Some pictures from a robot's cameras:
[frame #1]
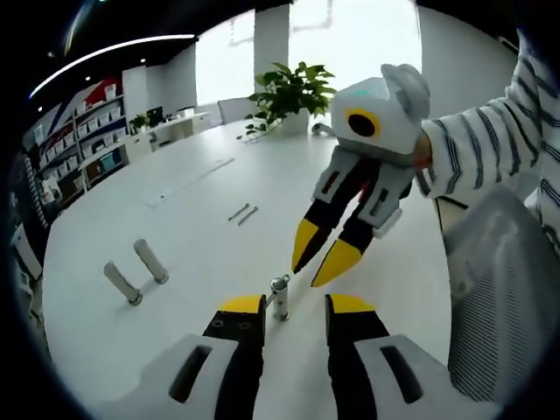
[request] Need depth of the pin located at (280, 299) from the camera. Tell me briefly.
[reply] Around 14.5 cm.
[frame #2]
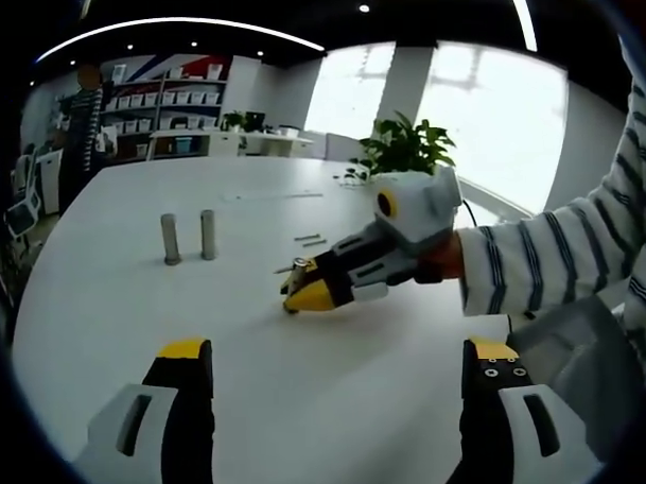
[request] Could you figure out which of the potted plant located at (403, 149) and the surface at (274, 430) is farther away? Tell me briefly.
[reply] The potted plant located at (403, 149) is the farther one.
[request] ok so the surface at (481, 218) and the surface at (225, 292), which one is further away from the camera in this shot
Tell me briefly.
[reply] That's the surface at (481, 218).
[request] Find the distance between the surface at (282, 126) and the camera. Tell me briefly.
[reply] Depth: 373.9 cm.
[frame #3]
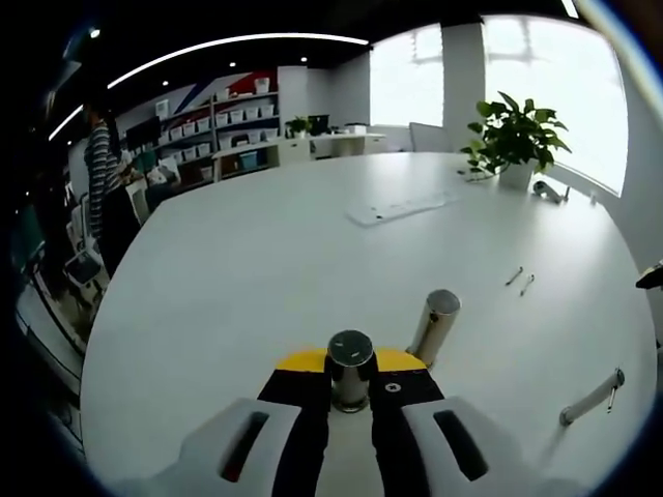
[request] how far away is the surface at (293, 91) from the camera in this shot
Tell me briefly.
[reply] Looks like 403.4 cm.
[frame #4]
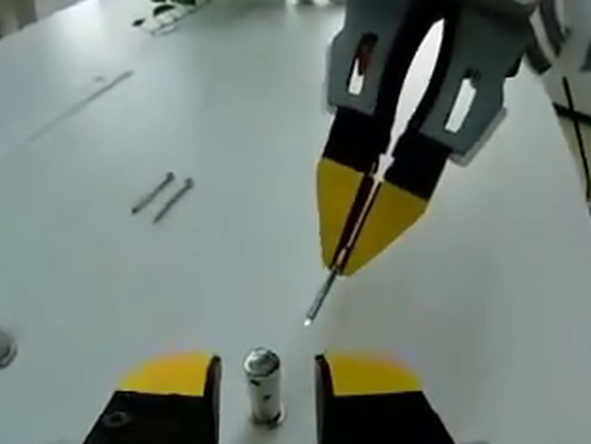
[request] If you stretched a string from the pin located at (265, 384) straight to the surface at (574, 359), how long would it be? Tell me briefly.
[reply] My estimate is 20.2 cm.
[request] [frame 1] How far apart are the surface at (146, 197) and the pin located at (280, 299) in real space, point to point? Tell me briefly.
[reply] Around 44.4 cm, point to point.
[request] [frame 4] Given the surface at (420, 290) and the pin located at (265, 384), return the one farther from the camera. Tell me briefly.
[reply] Farther: the surface at (420, 290)
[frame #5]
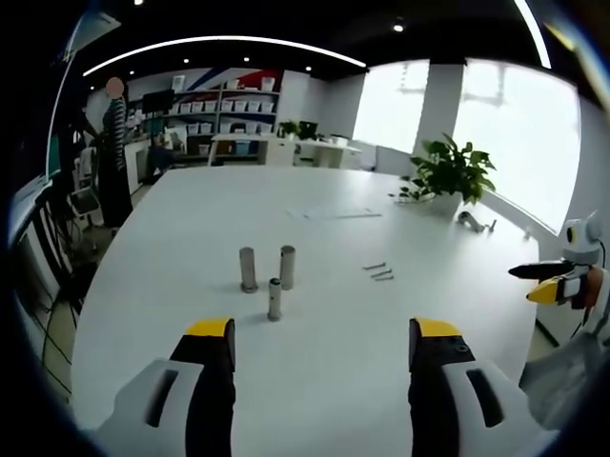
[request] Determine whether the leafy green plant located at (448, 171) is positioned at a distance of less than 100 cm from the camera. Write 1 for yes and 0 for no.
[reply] 1
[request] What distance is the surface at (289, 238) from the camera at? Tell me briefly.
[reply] It's roughly 41.0 cm from the lens.
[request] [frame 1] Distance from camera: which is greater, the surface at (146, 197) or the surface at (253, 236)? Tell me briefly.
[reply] That would be the surface at (146, 197).
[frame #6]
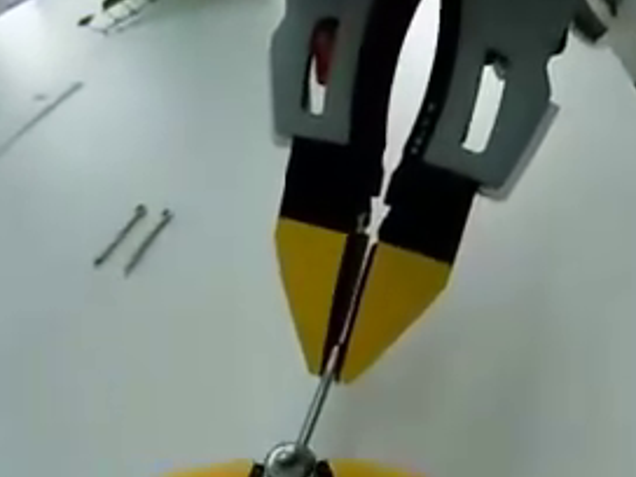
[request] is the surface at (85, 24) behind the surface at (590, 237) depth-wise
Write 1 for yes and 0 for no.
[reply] 1
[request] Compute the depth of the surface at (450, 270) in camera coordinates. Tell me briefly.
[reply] I'd estimate 12.6 cm.
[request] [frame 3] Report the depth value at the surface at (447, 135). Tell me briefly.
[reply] Close to 146.2 cm.
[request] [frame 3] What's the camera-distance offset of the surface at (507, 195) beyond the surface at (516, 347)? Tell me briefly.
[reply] It's 37.9 cm deeper.
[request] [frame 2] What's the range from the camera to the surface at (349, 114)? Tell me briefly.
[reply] Maybe 327.6 cm.
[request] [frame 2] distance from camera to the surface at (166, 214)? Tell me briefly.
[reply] It's about 23.1 cm away.
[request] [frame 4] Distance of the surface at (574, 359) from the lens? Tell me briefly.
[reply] 20.2 cm from the camera.
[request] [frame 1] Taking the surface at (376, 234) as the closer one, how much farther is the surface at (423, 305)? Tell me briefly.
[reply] The surface at (423, 305) is 3.1 cm farther back.
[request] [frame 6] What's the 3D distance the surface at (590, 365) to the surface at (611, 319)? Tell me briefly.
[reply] The distance is about 3.4 cm.
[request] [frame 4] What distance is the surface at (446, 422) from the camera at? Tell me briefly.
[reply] It's roughly 18.4 cm from the lens.
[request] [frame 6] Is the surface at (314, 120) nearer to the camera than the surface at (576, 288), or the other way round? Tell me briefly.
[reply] That's the surface at (314, 120).
